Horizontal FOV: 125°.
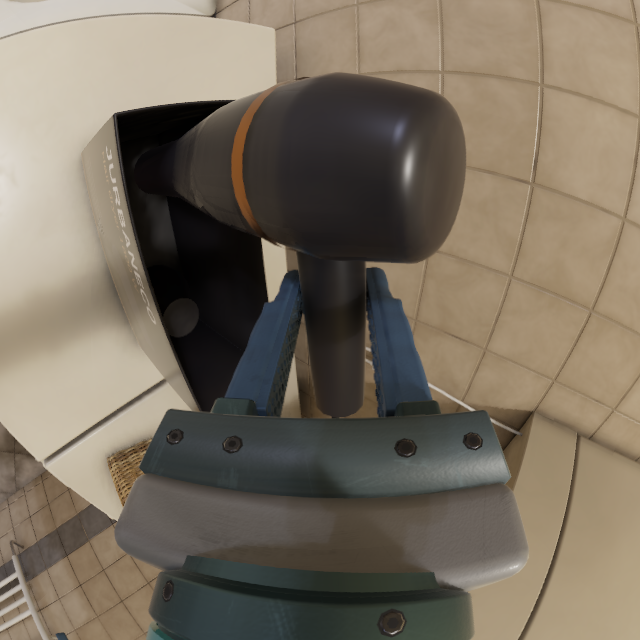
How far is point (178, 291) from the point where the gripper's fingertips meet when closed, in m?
0.27

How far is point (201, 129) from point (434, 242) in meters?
0.12

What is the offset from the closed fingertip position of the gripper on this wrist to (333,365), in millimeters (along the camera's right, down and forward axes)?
(-2, 46, -14)

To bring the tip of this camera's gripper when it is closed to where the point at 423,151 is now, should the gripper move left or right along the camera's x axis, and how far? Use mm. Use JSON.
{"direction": "right", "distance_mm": 19}

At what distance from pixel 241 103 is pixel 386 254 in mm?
89

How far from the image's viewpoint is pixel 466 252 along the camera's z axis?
427mm

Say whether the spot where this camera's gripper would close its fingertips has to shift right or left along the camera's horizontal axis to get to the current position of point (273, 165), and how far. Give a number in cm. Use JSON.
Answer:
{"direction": "left", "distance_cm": 2.3}

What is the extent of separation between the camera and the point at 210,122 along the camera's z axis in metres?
0.11

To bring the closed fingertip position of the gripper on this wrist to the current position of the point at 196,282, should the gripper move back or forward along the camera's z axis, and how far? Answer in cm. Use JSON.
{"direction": "forward", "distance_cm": 23.0}

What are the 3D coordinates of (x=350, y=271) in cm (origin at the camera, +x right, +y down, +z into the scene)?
(1.3, -2.1, 12.6)

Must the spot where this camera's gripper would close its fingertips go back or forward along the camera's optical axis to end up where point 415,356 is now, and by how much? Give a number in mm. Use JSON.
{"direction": "back", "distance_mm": 73}

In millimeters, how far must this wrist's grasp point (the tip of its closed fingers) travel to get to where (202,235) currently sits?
231

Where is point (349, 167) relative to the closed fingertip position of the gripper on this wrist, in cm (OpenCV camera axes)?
(-0.1, -1.9, -9.6)

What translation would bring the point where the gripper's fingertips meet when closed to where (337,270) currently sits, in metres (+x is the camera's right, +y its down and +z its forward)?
(-0.001, 0.001, -0.043)

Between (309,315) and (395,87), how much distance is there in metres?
0.11

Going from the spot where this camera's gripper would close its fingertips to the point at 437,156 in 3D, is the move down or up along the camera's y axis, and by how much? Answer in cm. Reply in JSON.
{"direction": "up", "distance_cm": 2.5}

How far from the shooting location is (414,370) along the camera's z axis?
0.09m

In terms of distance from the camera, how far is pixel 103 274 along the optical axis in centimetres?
31.8

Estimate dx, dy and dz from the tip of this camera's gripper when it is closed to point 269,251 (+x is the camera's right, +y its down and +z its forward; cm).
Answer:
(-10.7, -11.1, 38.6)

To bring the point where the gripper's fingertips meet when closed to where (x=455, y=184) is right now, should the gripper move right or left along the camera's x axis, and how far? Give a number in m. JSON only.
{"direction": "right", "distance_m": 0.041}
